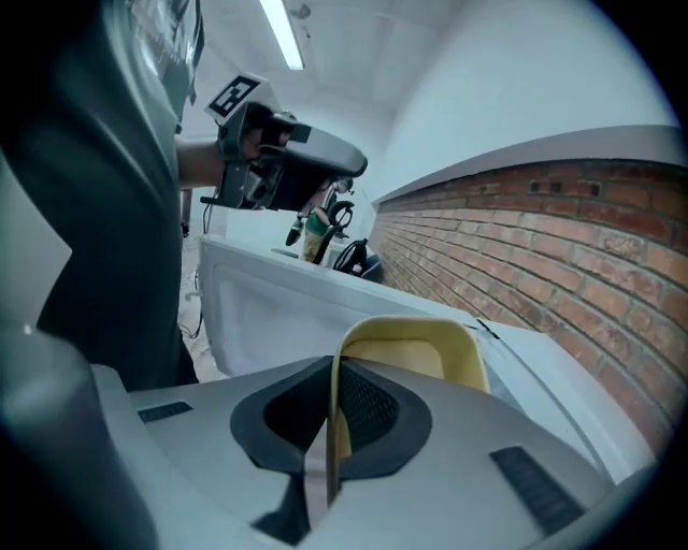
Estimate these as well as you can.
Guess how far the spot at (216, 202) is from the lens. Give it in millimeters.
The camera is 146 millimeters from the spot at (216, 202).

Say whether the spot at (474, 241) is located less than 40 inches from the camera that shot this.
yes

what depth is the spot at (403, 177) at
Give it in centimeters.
Looks like 114.0 centimeters.

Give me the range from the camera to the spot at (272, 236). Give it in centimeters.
Maybe 250.0 centimeters.

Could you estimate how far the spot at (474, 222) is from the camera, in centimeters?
54.5 centimeters, roughly.

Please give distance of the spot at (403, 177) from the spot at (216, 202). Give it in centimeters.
About 136.4 centimeters apart.

